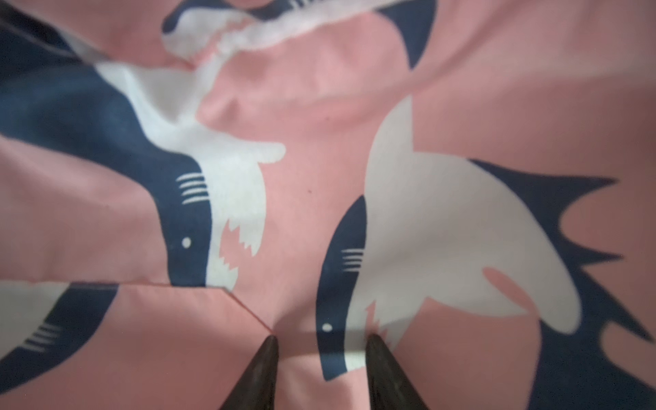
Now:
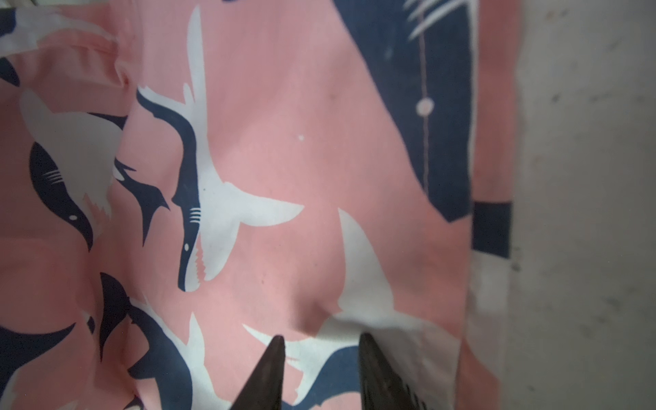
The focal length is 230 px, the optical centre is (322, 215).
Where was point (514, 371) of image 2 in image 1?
out of view
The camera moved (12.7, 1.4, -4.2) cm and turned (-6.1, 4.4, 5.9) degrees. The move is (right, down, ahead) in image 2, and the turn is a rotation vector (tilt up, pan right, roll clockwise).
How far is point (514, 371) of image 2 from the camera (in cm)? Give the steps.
Same point in image 1: out of view, so can't triangulate
Estimated depth ≈ 7.0 cm
